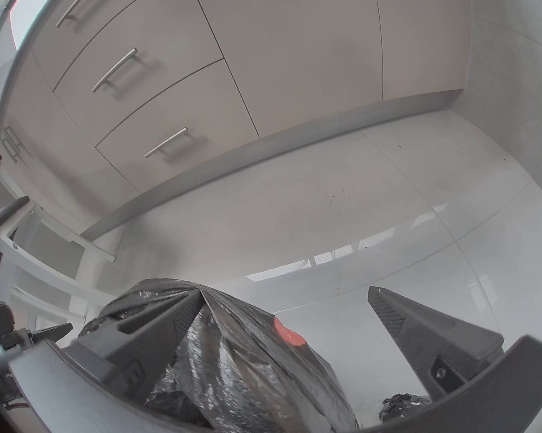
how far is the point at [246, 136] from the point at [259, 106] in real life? Around 91 millimeters.
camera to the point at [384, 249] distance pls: Around 295 millimeters.
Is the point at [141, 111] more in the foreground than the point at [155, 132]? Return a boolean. True
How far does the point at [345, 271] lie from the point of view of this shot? Around 304 millimeters.
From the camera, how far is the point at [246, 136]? Around 451 millimeters.
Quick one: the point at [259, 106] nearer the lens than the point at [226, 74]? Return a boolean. False
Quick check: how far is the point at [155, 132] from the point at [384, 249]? Around 617 millimeters.
